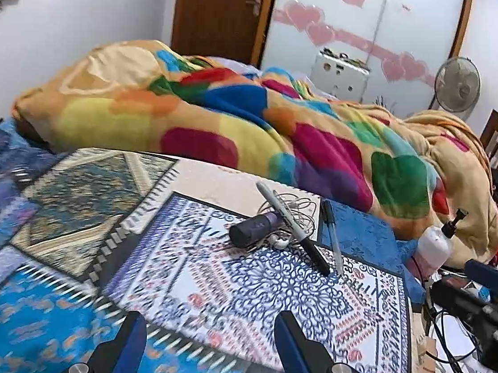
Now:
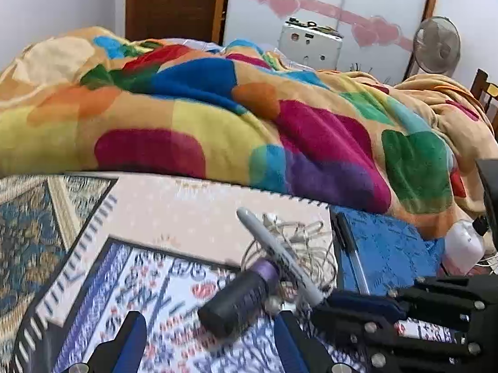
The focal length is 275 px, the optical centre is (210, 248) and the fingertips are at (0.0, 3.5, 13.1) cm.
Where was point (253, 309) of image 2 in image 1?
[261, 237]
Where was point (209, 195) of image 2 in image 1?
[239, 177]
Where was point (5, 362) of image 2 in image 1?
[92, 252]
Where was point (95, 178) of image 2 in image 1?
[162, 157]
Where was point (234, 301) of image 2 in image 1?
[250, 225]
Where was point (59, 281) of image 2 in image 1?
[137, 211]
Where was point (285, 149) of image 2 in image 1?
[296, 157]
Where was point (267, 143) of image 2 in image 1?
[283, 151]
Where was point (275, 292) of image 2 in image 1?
[275, 232]
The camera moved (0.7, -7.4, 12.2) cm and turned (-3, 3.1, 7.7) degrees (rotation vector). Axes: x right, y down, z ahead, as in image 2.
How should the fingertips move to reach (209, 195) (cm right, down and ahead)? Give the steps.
In image 1: (239, 177)
Lens distortion: small
With the camera's turn undone = (239, 177) rotated by (3, -3.1, -7.7) degrees = (214, 159)
Shift in y = 159 - 195 = -36 px
Pixels from centre = 159 - 248 = -89 px
Depth = (focal length * move down - pixels from centre * move ahead) / shift = (275 * (-7.4) - (-89) * 12.2) / (-36) = (-2035 - (-1085.8)) / (-36) = -949.2 / (-36) = 26.4 cm
Right of the camera ~ -0.2 cm
Down from the camera ~ -5.2 cm
Offset = (right, down, depth) - fingertips = (-0.2, -5.2, 26.4) - (0.0, 3.5, 13.1) = (-0.2, -8.7, 13.3) cm
Between the fingers? no
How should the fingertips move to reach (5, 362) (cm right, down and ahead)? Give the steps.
In image 1: (92, 252)
Lens distortion: too large to triangulate
Depth ~ 14.2 cm
Right of the camera ~ -14.6 cm
Down from the camera ~ 8.1 cm
Offset = (right, down, depth) - fingertips = (-14.6, 8.1, 14.2) - (0.0, 3.5, 13.1) = (-14.6, 4.6, 1.1) cm
Between the fingers? no
